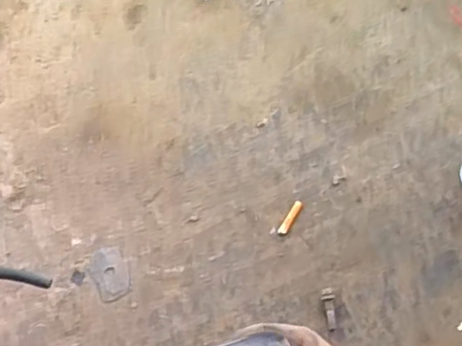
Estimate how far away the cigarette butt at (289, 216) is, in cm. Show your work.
Opposite edges: (301, 201), (280, 235)
Physical size: about 4.1 cm
Apparent size = sqrt((301 - 280)^2 + (235 - 201)^2) = 40 px
Focal length: about 610 px
Distance from the camera = focal length * physical size / apparent size = 610 * 4.1 / 40 = 62.5 cm
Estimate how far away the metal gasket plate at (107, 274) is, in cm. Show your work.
Opposite edges: (100, 248), (121, 297)
Physical size: about 5.4 cm
Apparent size = sqrt((121 - 100)^2 + (297 - 248)^2) = 53 px
Distance from the camera = focal length * physical size / apparent size = 610 * 5.4 / 53 = 62.2 cm
